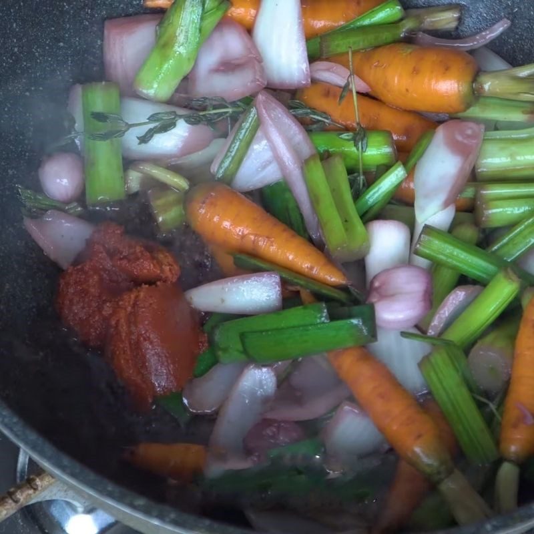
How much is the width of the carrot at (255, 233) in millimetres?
Probably around 23 mm.
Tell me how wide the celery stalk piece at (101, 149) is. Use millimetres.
About 18 mm across.
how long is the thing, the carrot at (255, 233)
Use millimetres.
Looks like 90 mm.
